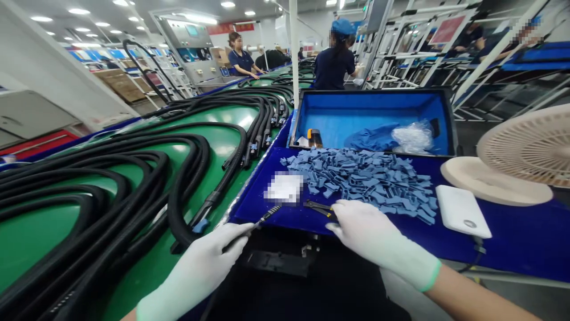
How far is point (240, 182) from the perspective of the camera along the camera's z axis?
1.811 ft

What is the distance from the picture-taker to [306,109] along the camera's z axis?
82.1cm

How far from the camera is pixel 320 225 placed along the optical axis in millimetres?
348

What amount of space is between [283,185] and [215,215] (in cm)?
27.7

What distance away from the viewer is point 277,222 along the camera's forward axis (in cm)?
36.6

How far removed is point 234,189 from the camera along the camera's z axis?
526mm

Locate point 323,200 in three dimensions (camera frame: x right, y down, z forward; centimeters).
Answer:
(9.9, 15.6, 40.6)

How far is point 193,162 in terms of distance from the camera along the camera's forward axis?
0.641 meters

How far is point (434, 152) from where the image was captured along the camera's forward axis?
0.590 m

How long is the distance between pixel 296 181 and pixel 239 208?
197 millimetres

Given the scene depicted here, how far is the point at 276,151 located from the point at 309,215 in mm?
356

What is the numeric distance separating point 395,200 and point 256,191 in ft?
1.271

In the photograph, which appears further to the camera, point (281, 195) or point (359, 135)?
point (359, 135)

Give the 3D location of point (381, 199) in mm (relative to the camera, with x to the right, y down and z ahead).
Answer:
(242, 136, 365)

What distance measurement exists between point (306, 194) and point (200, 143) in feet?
2.289

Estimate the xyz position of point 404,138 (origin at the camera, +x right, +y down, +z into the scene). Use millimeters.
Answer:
(514, -127, 621)

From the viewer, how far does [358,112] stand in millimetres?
806

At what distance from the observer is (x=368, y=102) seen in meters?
0.755

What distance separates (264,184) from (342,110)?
0.710 metres
